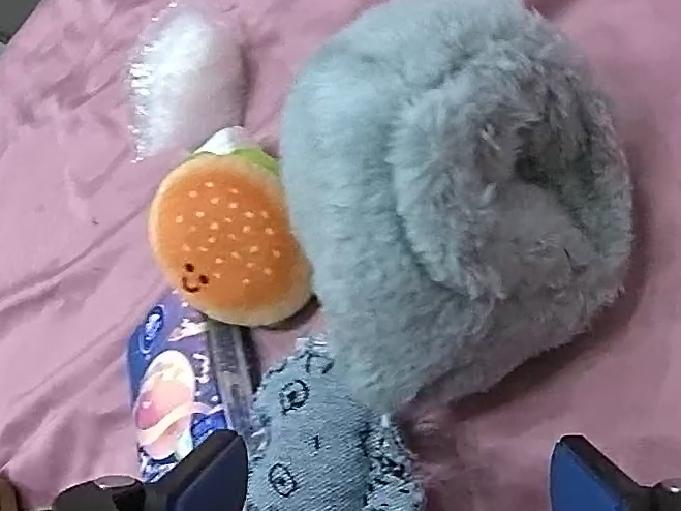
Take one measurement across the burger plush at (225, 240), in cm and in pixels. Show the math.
True size ≈ 5.8 cm
Endpoints: (198, 151), (251, 326)
Apparent size = sqrt((251 - 198)^2 + (326 - 151)^2) = 183 px
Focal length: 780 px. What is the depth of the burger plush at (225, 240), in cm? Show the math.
Depth = focal length * true size / apparent size = 780 * 5.8 / 183 = 24.7 cm
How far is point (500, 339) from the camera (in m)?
0.165
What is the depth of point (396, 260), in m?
0.150
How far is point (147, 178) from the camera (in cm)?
37.3
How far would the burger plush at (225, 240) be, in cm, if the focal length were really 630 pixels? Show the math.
Depth = focal length * true size / apparent size = 630 * 5.8 / 183 = 20.0 cm
